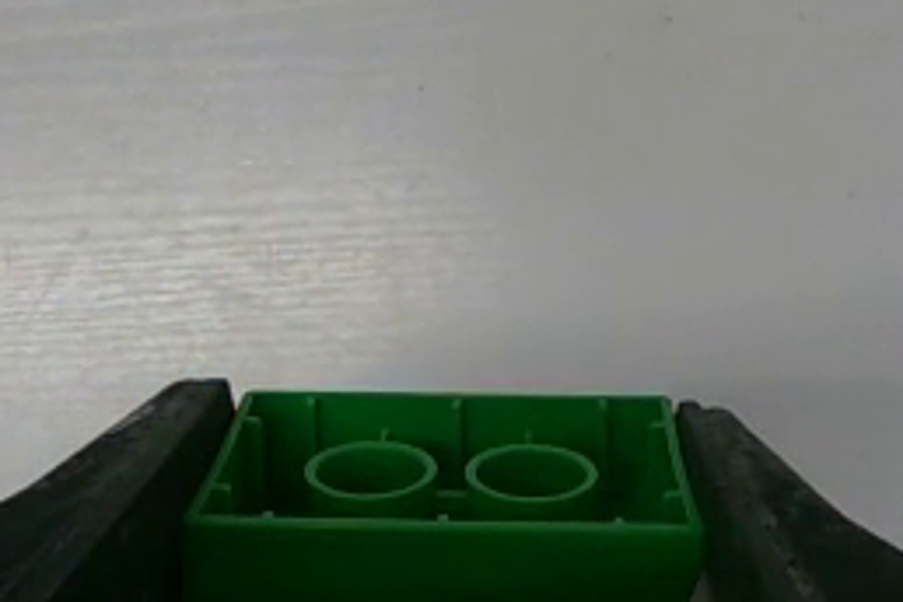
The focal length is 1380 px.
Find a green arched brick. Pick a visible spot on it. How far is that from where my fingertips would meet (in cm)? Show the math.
Where the fingertips would meet: pixel (447, 425), depth ≈ 14.9 cm
Green arched brick: pixel (446, 547), depth ≈ 12.3 cm
Forward = object depth − fingertip depth = 12.3 − 14.9 = -2.6 cm
Right of the fingertips ≈ 0.1 cm
Down from the fingertips ≈ 0.8 cm
Straight-line distance = √(forward² + right² + down²) = √((-2.6)² + 0.1² + 0.8²) = 2.7 cm
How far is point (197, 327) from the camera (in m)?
0.337
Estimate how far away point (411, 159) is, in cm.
34.2
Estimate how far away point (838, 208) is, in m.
0.349
